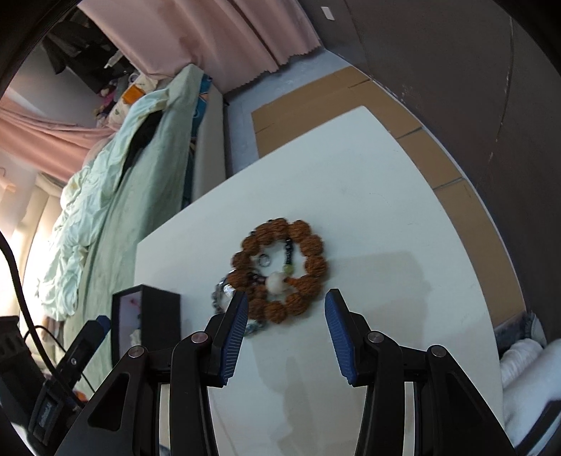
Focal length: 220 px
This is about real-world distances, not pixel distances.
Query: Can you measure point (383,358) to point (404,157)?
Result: 0.175 m
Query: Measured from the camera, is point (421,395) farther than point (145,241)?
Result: No
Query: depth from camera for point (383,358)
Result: 0.060 m
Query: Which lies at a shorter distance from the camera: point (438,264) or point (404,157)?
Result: Point (438,264)
